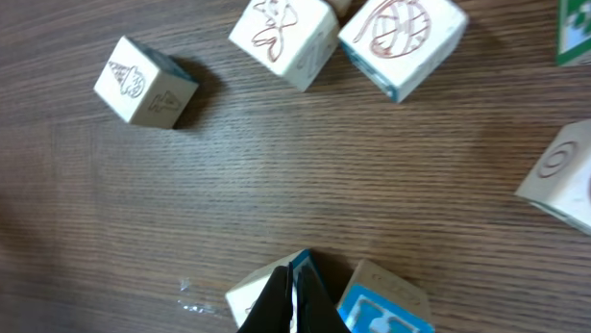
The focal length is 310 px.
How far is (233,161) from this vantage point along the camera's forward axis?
15.6 centimetres

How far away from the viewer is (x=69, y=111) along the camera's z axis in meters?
0.194

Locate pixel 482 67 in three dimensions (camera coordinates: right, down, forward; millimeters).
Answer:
(73, -38, 120)

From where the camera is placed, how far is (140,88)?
0.138 m

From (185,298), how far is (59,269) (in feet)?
0.327

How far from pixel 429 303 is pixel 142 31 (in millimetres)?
199

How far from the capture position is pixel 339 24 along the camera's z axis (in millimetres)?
137

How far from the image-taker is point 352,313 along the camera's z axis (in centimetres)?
10.9

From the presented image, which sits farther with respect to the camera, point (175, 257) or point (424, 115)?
point (175, 257)

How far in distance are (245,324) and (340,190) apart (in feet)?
0.286

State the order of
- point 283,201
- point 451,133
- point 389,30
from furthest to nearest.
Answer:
point 283,201
point 451,133
point 389,30

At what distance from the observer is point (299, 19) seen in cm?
11.3

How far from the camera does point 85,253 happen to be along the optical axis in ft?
0.630

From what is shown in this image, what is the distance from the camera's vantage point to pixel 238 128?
15.5 centimetres

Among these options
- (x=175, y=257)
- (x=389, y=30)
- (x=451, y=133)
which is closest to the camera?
(x=389, y=30)

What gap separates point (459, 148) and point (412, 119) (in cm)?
2.1

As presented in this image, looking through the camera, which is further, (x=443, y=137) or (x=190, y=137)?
(x=190, y=137)

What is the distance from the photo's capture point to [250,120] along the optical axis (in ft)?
0.501

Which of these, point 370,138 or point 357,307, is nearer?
point 357,307

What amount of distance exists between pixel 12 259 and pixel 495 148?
11.78 inches

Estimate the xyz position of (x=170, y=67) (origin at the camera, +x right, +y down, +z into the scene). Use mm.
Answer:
(-60, -47, 148)

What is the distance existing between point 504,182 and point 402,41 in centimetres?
6.7

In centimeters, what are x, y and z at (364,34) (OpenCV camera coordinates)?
(2.4, -4.5, 10.6)
